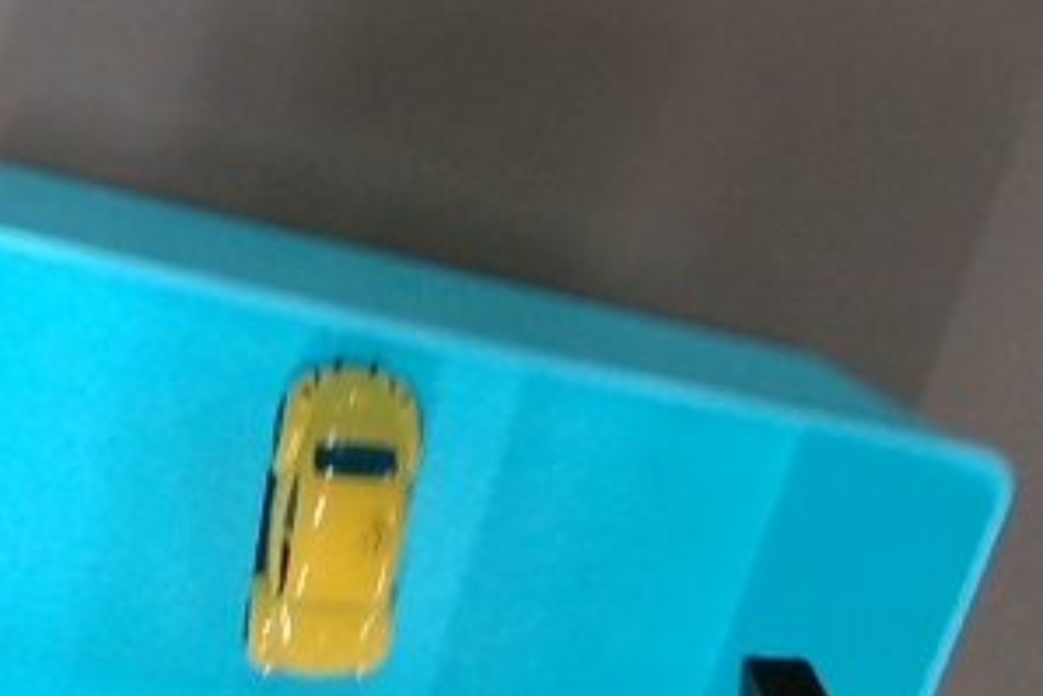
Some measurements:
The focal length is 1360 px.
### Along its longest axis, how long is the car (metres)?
0.099 meters

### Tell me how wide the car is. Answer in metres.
0.044 meters

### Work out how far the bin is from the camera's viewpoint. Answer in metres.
0.418 meters

